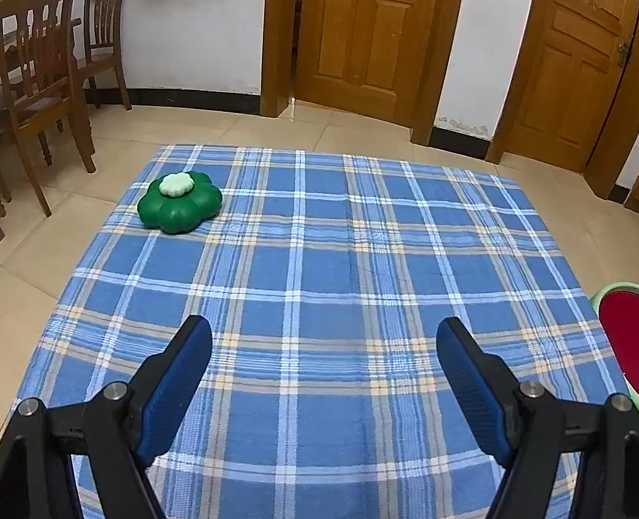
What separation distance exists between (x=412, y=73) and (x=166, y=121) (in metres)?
1.481

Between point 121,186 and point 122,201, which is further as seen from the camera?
point 121,186

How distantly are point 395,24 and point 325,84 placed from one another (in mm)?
589

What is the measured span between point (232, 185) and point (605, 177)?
7.654ft

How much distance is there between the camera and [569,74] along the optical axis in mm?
1418

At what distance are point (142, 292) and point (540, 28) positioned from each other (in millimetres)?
1943

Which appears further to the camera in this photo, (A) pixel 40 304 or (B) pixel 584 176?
(B) pixel 584 176

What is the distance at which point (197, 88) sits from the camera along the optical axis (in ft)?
5.981

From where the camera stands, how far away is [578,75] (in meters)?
1.402

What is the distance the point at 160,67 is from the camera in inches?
68.44

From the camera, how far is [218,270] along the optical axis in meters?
0.310

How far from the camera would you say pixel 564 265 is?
0.350 meters

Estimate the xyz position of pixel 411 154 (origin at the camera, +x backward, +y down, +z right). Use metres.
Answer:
(-1.679, -0.540, 0.479)

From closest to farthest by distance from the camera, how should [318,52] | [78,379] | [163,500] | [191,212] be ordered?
[163,500]
[78,379]
[191,212]
[318,52]

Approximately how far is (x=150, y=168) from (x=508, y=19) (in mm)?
1715

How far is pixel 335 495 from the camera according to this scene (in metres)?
0.183

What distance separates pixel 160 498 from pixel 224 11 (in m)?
2.015

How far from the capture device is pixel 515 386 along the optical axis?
7.4 cm

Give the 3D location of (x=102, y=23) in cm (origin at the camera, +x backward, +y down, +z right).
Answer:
(-146.2, -146.5, -141.8)

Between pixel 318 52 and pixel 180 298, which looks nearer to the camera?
pixel 180 298

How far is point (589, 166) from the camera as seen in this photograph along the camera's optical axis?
1.757m

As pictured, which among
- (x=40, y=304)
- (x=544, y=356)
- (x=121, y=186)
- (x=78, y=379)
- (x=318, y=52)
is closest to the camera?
(x=78, y=379)

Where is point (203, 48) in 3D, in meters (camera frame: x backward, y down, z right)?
(-1.630, -1.206, -0.686)
